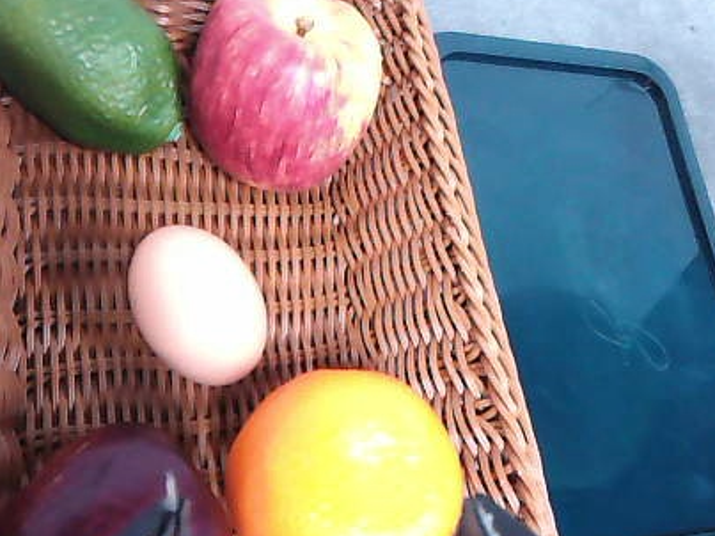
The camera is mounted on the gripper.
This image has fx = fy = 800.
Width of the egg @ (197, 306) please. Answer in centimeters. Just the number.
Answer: 6
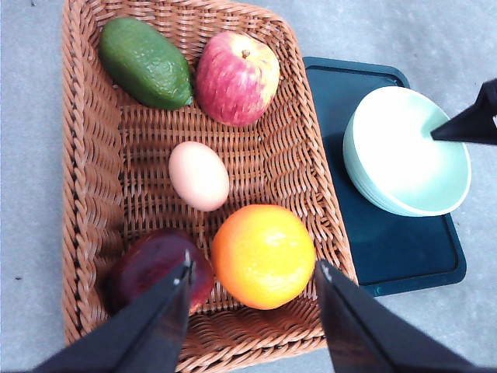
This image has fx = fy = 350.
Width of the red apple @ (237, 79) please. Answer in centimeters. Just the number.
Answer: 7
